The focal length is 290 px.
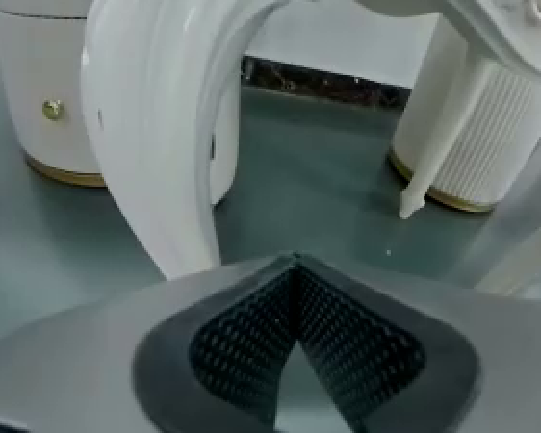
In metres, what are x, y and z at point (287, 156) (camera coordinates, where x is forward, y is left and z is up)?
(0.519, -0.031, 0.106)

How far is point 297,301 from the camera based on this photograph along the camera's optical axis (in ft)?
0.388

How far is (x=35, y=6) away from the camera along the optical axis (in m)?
0.181

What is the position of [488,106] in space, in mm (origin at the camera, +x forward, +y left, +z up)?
(352, -333, 145)

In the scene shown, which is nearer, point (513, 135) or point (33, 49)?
point (33, 49)

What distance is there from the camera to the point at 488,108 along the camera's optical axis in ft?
1.161

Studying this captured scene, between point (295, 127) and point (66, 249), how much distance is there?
456 mm

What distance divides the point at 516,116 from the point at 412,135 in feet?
0.607

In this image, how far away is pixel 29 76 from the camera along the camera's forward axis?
266mm

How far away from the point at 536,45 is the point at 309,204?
37.9cm

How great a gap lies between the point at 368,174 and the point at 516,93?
11.41 inches

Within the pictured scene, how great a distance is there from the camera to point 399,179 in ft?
1.737

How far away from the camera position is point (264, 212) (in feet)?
1.419

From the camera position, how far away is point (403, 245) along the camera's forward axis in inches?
17.06

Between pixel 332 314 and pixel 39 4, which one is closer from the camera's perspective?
pixel 332 314

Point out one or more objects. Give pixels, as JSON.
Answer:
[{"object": "smooth light-grey shell", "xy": [58, 397]}]

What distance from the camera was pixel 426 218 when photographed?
47.7 cm

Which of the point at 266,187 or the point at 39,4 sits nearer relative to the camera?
the point at 39,4
